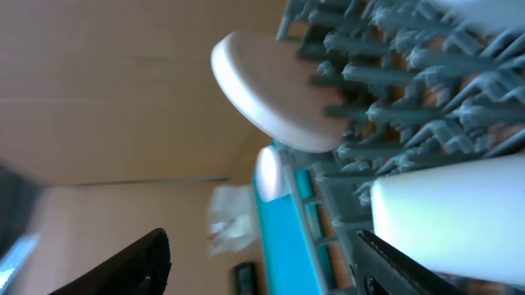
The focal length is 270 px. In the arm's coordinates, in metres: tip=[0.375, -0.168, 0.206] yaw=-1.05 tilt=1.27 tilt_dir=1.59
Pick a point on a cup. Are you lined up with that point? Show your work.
Cup: pixel (451, 221)
Spot straight below the gripper: (496, 218)
Error right in the picture ~ -0.016 m
Error up in the picture ~ -0.004 m
Picture right, in the arm's axes = (cos(yaw), sin(yaw)) = (cos(-1.05), sin(-1.05)) = (0.498, -0.867)
Picture up, in the arm's axes = (-sin(yaw), cos(yaw)) = (0.867, 0.498)
Move = error right * picture right + error up * picture up = -0.016 * (0.498, -0.867) + (-0.004) * (0.867, 0.498) = (-0.011, 0.012) m
Goal = tip + move = (0.375, -0.168) + (-0.011, 0.012) = (0.364, -0.156) m
Length of the move = sqrt((-0.011)**2 + 0.012**2) = 0.016 m
Lined up (within 0.02 m)? 0.016 < 0.02, so yes
